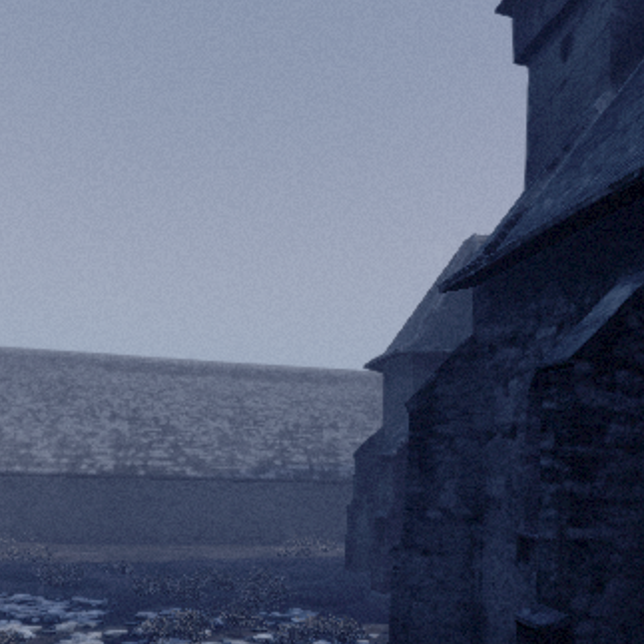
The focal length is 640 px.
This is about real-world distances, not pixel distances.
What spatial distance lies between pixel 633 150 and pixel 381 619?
11.5 m

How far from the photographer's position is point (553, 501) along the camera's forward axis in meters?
6.96

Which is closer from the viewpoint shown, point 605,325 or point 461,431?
point 605,325

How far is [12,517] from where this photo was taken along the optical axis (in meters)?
26.0

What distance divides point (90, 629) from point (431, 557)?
774 cm

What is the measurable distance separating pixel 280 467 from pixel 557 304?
21.8 m

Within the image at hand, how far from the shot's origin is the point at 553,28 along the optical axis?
15577mm

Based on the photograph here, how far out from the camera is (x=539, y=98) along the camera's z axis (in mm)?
15790

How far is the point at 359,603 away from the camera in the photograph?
650 inches

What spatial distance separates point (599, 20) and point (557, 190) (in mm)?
4825

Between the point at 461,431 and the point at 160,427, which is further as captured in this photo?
the point at 160,427

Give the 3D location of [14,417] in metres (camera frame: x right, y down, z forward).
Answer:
(-14.16, 4.57, 29.01)

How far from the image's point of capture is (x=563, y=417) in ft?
23.1

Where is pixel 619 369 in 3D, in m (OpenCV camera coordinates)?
(3.31, 0.58, 7.11)

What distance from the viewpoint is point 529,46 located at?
1622 cm

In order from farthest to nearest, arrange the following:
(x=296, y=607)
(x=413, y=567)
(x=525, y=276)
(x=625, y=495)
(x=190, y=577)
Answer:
(x=190, y=577) > (x=296, y=607) > (x=413, y=567) > (x=525, y=276) > (x=625, y=495)

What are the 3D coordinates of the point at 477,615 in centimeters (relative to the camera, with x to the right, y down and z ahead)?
(273, 517, 1061)

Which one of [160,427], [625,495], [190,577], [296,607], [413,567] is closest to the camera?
[625,495]

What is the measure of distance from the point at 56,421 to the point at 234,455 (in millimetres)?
8376

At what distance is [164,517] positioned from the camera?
27.4m

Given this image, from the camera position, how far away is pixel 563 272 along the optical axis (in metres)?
9.49

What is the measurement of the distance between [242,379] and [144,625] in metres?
22.8

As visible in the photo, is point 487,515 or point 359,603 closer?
point 487,515
